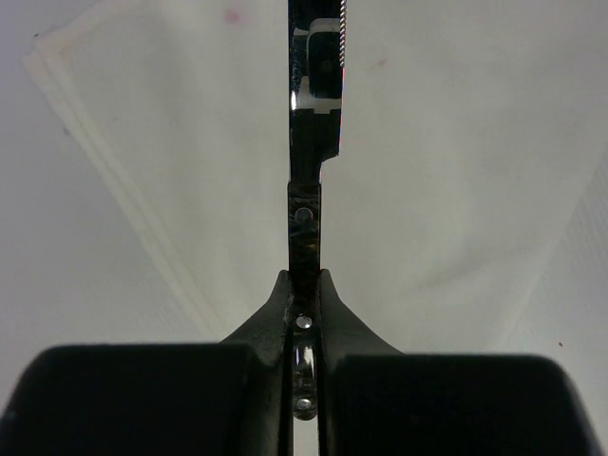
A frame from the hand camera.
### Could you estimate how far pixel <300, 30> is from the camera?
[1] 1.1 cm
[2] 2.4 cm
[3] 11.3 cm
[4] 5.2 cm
3

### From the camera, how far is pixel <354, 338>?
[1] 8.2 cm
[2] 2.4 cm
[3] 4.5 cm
1

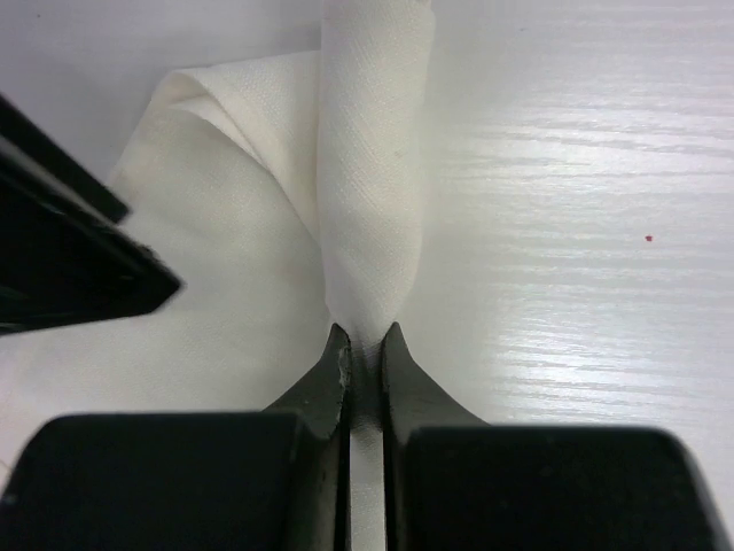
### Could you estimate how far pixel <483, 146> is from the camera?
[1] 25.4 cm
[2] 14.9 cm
2

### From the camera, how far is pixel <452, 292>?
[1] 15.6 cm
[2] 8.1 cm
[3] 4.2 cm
1

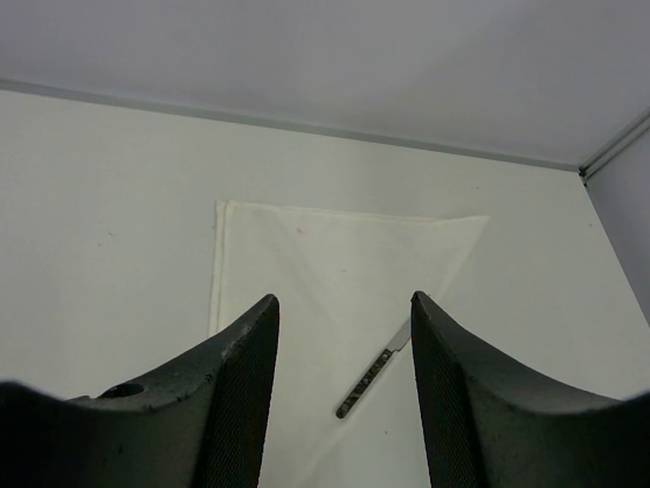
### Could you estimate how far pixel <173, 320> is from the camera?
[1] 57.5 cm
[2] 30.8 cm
1

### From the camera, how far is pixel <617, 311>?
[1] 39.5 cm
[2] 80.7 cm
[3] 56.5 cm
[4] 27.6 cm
2

